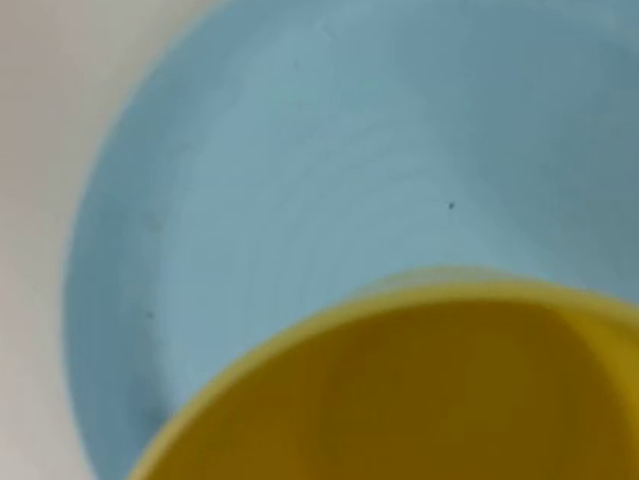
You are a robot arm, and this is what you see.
**Question:** For this image, determine the depth of the cup at pixel (412, 450). Give it in centimetres. Digits only.
**Answer:** 20.4

**Question:** I want to know how far the plate at pixel (412, 116) is from the camera. Give it in centimetres. Digits only.
**Answer:** 22.9

**Question:** For this image, determine the depth of the spot at pixel (250, 308). Give it in centimetres. Digits only.
**Answer:** 24.0

**Question:** please estimate depth for the spot at pixel (217, 201)
Give it in centimetres. Digits only.
**Answer:** 24.0

**Question:** Along the viewing direction, how far away is the spot at pixel (238, 69) in centimetres? Digits only.
**Answer:** 23.6

**Question:** I'd like the distance from the camera to the spot at pixel (240, 75). Give it in centimetres. Digits only.
**Answer:** 23.6

**Question:** How far back from the lens is the spot at pixel (12, 58) in centimetres? Digits only.
**Answer:** 25.7

